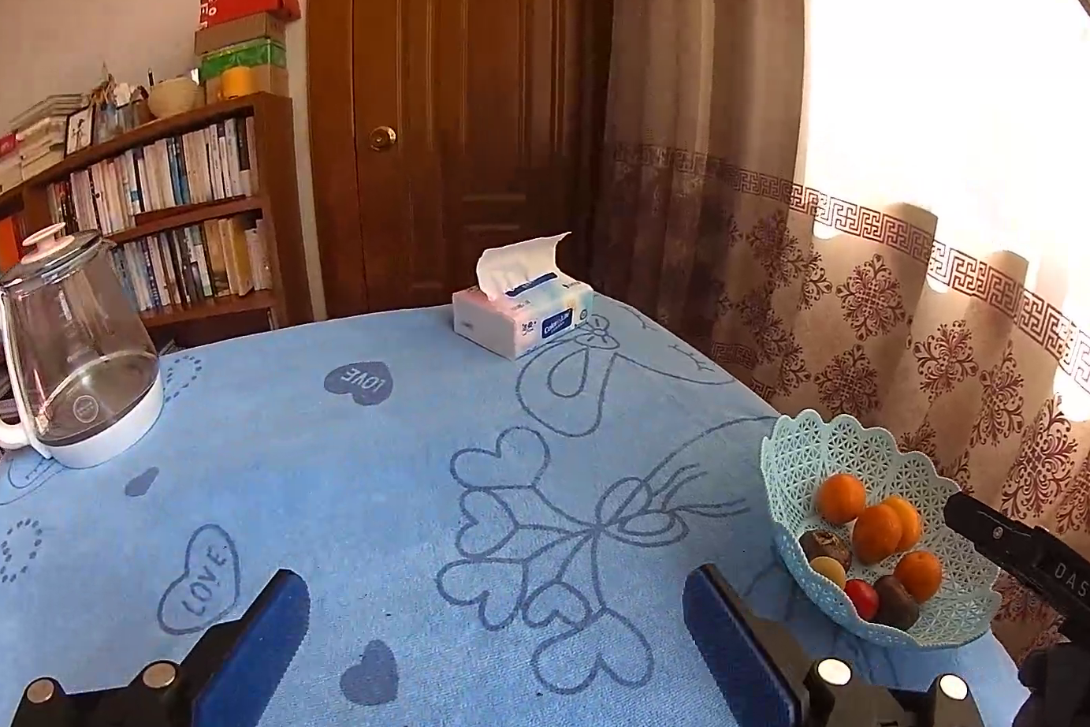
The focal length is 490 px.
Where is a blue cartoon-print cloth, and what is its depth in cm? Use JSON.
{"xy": [498, 706], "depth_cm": 20.7}
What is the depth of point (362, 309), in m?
1.407
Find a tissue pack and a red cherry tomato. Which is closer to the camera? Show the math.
Tissue pack: at (520, 304), depth: about 46.0 cm
Red cherry tomato: at (861, 592), depth: about 21.3 cm
Compare the depths: 21.3 < 46.0
Closer: red cherry tomato
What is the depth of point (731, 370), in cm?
102.7
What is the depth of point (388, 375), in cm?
44.2
